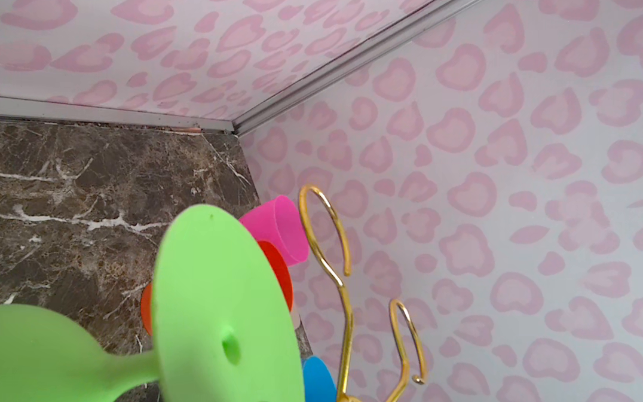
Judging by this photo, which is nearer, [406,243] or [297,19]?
[297,19]

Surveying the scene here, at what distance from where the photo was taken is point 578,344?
0.772 metres

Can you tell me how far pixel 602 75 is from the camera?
2.358ft

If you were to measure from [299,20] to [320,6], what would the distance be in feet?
0.102

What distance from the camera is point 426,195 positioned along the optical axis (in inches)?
31.83

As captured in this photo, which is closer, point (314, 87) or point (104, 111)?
point (104, 111)

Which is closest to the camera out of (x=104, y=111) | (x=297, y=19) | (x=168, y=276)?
(x=168, y=276)

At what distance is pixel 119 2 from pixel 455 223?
0.652 metres

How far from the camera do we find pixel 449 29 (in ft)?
2.497

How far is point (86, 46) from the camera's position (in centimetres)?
37.9

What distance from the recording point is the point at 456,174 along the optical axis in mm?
790

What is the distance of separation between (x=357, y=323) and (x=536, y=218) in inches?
14.06

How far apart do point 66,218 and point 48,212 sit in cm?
2.1

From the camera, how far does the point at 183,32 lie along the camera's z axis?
448 millimetres

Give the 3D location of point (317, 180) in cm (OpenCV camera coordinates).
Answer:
(-1.8, -4.0, 86.0)

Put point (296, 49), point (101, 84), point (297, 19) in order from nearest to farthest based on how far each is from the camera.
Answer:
point (101, 84)
point (297, 19)
point (296, 49)

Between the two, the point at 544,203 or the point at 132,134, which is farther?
the point at 544,203

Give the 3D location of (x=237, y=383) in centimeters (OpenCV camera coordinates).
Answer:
(-2.1, 4.1, 9.6)

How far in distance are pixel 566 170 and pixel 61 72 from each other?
2.458ft

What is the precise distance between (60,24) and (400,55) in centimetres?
59.8

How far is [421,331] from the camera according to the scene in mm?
839

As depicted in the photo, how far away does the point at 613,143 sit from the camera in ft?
2.389

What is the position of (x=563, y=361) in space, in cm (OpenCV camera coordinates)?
(37.4, 24.4, 78.2)
